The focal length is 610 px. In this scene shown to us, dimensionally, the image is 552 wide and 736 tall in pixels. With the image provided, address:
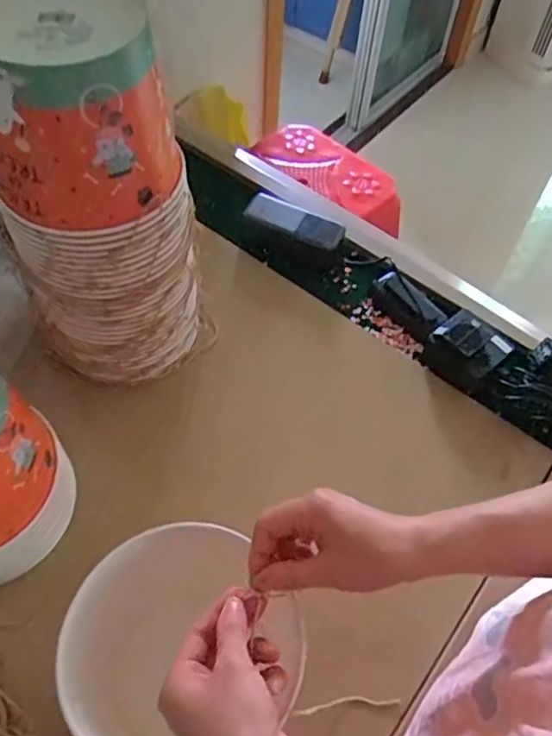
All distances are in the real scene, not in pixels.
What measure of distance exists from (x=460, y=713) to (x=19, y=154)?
19.73 inches

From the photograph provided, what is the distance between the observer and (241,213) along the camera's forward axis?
0.795 metres

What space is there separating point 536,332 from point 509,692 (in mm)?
498

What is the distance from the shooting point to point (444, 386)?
2.318 ft

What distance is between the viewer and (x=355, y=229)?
83.5 centimetres

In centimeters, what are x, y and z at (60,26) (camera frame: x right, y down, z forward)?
(-15.7, -24.9, 45.0)

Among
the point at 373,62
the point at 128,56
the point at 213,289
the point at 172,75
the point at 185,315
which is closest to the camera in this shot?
the point at 128,56

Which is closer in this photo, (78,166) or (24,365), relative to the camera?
(78,166)

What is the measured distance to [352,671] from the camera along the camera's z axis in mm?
699

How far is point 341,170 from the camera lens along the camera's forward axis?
45.78 inches

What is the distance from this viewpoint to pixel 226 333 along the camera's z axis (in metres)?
0.736

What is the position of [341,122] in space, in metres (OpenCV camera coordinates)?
(0.244, -0.908, 2.253)

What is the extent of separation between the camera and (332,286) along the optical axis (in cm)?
79.9

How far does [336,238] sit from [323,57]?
1986 mm

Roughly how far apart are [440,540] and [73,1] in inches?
18.53

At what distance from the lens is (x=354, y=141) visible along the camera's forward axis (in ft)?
7.683

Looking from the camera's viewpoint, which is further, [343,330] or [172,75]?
[172,75]

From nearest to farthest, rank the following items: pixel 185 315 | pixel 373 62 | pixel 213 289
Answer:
pixel 185 315 → pixel 213 289 → pixel 373 62

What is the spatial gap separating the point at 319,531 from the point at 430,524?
7.3 cm

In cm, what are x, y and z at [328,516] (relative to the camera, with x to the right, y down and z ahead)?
(3.5, 9.8, 40.4)

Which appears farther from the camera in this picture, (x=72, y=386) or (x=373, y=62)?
(x=373, y=62)

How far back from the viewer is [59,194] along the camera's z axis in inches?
18.91

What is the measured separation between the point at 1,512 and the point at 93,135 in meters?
0.296
